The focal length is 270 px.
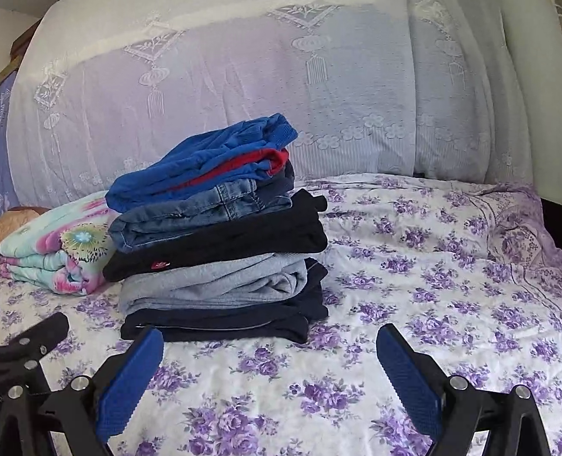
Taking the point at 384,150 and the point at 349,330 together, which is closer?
the point at 349,330

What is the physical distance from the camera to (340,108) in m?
0.591

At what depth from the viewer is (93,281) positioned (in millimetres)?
344

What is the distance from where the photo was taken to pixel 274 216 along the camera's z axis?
0.961 ft

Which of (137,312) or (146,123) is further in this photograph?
(146,123)

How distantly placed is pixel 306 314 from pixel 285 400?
0.124 meters

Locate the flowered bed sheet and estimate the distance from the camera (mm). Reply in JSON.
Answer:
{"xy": [442, 286], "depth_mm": 401}

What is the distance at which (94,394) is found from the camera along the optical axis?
54 millimetres

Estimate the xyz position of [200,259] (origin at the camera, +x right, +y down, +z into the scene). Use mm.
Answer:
(-88, 34, 281)

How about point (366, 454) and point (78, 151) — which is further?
point (78, 151)

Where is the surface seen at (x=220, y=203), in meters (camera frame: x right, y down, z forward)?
(-0.066, -0.028, 0.288)

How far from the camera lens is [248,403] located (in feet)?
0.645

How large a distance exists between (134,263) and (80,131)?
0.722 m

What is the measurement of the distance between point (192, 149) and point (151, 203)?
0.335 feet

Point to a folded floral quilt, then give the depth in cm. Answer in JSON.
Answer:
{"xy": [52, 251], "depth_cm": 34.3}

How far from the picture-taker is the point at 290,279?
308 millimetres

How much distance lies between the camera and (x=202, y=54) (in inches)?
24.10

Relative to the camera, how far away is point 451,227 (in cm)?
48.4

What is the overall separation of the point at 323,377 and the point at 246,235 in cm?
16.7
